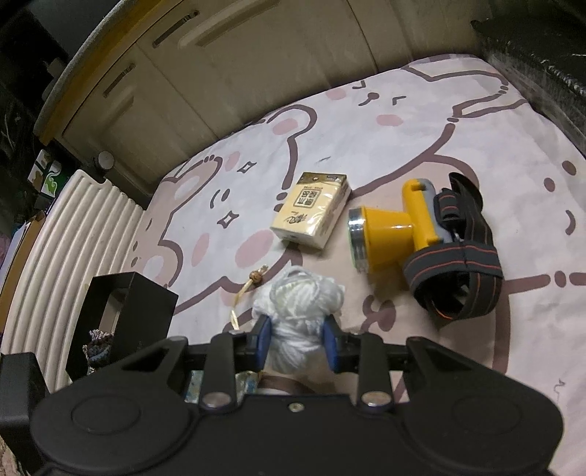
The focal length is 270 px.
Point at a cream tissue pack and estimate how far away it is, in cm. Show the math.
Location: (311, 216)
Edges: (294, 242), (328, 173)
Size in the image = sqrt((328 - 294)^2 + (242 - 173)^2) = 77 px
Actual size: about 7.6 cm
Depth = focal length * actual size / size in the image = 270 * 7.6 / 77 = 26.6 cm
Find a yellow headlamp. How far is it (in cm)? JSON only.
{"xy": [388, 234], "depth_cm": 17.3}
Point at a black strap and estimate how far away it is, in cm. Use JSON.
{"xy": [461, 263], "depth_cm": 13.1}
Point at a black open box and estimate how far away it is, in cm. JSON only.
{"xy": [124, 322], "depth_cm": 24.8}
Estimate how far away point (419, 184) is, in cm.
18.0
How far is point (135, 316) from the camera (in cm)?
26.2
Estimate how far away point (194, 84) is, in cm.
41.6
